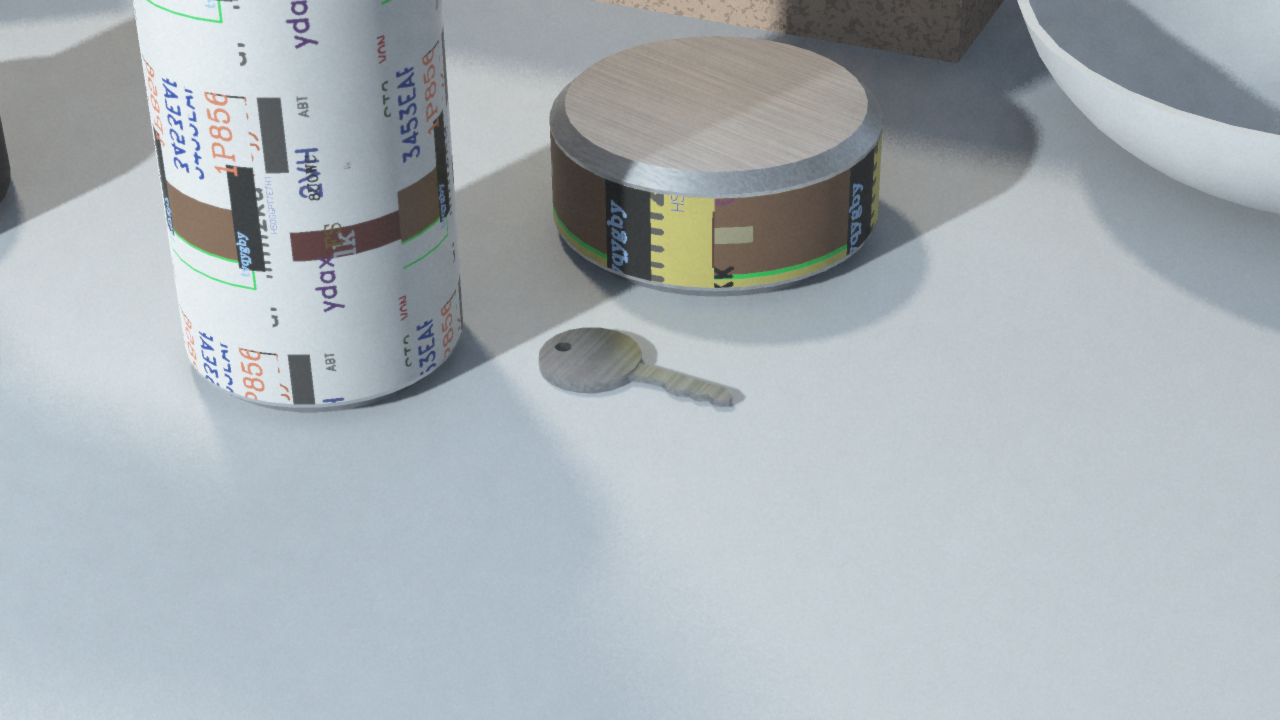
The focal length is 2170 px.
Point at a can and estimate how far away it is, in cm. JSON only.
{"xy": [715, 165], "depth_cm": 52.2}
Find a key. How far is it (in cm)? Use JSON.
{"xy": [613, 366], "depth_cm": 50.7}
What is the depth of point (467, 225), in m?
0.570
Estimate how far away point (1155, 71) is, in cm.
62.4
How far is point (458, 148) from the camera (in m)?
0.606
